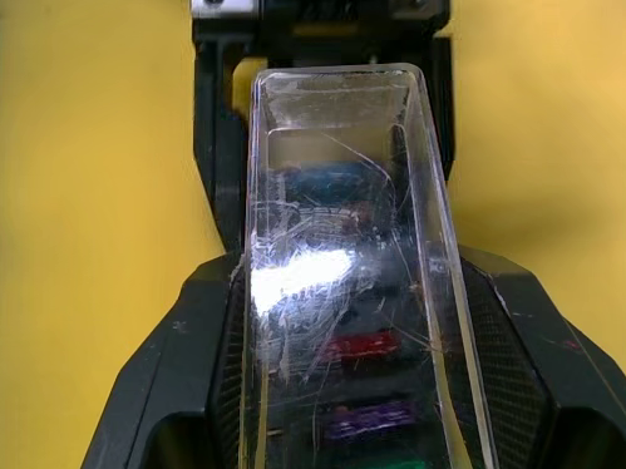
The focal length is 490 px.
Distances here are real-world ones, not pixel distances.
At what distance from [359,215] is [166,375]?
5.1 cm

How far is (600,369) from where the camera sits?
0.064 metres

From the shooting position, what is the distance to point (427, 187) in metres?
0.100

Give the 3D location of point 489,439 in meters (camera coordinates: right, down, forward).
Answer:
(0.025, 0.029, 0.072)

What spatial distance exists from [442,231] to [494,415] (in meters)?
0.034

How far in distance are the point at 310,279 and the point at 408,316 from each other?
0.061ft

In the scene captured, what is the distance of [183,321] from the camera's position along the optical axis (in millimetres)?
71

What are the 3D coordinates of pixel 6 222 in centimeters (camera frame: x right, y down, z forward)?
(-9.4, -0.4, 14.9)

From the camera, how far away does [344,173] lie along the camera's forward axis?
104 millimetres

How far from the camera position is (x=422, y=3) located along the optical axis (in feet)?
0.444

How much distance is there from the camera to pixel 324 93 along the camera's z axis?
10.8cm

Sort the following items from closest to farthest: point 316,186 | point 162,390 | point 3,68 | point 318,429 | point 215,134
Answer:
1. point 162,390
2. point 318,429
3. point 316,186
4. point 215,134
5. point 3,68

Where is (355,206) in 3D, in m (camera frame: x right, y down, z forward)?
(0.008, -0.006, 0.100)

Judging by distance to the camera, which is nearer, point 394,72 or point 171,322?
point 171,322

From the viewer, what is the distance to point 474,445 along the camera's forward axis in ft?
0.245

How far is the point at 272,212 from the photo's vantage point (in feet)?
0.320

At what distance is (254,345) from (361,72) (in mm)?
62

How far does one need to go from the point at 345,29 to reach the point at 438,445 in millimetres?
109

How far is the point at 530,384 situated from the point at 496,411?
0.011m

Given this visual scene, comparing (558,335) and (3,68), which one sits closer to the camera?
(558,335)

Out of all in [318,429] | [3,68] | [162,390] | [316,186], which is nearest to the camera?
[162,390]

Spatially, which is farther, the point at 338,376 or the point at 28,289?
the point at 28,289

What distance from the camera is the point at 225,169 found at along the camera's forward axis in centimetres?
14.0
